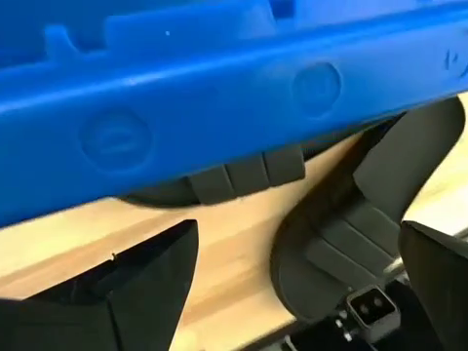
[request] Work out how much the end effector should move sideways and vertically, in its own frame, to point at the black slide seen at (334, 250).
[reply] Move the gripper 3.9 cm to the right and 8.2 cm down.
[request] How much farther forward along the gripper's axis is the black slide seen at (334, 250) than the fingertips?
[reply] Something like 11.7 cm.
